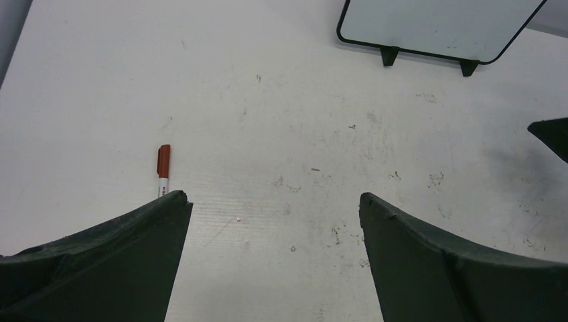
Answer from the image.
Prompt: Would you say the marker located at (162, 170) is left or right of the gripper? Tell me briefly.
Response: Left!

Prompt: what's the forward distance to the marker located at (162, 170) from the fingertips along the tool axis
Give it in centimeters. Tell me briefly.
Response: About 13.2 cm.

